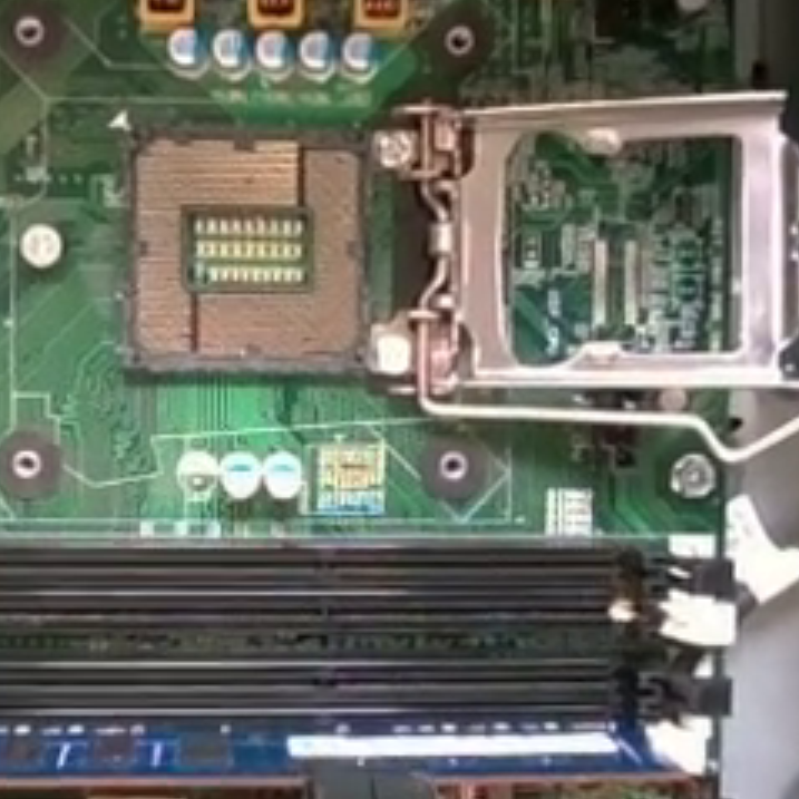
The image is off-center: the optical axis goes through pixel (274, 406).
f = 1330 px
pos of the processor socket relative to cam, x forward, y left, z up, in millimetres -> 232, 5, 29
Relative to the camera, where is the ram? Axes are x forward, y left, z up; units are millimetres. -> 219, 11, -57
